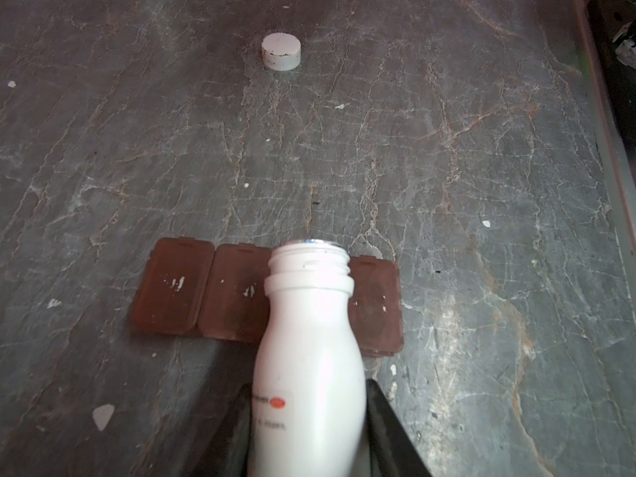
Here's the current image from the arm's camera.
Q: Please determine how far apart the point at (336, 92) and the grey stone-patterned tabletop seen at (82, 160) are.
A: 7.2 in
Q: In the actual world, the point at (230, 183) is how far from the point at (264, 9)?
A: 7.8 in
Q: Determine whether the grey stone-patterned tabletop seen at (82, 160) or the point at (485, 463) is closer to the camera.
A: The point at (485, 463)
Q: Tell me the distance between the camera and the point at (230, 183).
A: 7.0 in
Q: How far back from the point at (89, 73) is the point at (264, 9) along the optical axis?
A: 2.2 in
